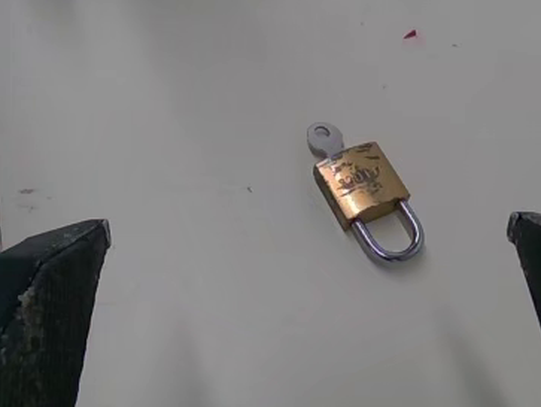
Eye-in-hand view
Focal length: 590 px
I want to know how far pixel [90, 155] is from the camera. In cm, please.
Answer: 21.1
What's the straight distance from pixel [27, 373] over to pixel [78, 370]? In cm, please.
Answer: 1.9
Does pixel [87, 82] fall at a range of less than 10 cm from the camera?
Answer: No.
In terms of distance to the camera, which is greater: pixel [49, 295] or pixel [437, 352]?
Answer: pixel [437, 352]
